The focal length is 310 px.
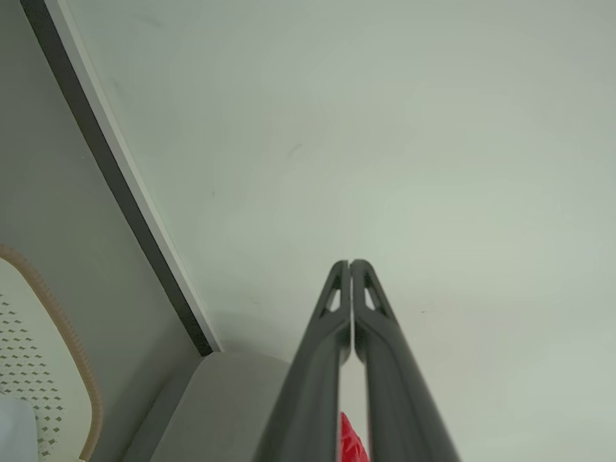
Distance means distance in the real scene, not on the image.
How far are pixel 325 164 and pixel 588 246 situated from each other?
0.551 metres

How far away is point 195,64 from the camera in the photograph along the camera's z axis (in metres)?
0.515

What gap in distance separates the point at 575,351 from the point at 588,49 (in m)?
0.701

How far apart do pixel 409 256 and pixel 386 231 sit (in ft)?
0.251

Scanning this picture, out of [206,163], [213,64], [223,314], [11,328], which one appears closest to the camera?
[11,328]

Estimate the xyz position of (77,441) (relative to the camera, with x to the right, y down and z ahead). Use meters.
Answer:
(-0.290, 0.266, 0.400)

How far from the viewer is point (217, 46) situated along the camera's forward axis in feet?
1.629

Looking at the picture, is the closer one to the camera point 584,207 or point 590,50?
point 590,50

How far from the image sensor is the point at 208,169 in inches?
23.69

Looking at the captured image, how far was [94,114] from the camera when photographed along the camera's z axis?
0.572m

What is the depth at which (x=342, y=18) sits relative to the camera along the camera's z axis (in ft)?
1.483

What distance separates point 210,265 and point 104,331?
8.91 inches

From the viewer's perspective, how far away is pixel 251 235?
0.662 m

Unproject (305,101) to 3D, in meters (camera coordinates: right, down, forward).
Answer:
(-0.003, -0.209, 0.516)

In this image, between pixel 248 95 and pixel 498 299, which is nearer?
pixel 248 95

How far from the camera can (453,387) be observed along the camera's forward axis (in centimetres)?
82.7

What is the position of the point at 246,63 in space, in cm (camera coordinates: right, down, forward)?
(-9.4, -25.7, 50.2)

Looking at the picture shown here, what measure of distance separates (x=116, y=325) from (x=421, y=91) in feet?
2.288

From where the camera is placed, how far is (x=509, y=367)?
2.475 feet

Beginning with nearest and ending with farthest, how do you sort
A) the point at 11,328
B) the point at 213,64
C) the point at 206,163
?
the point at 11,328 < the point at 213,64 < the point at 206,163

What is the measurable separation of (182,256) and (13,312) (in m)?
0.352

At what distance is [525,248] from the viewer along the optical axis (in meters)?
0.583

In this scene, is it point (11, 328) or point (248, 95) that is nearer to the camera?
point (11, 328)
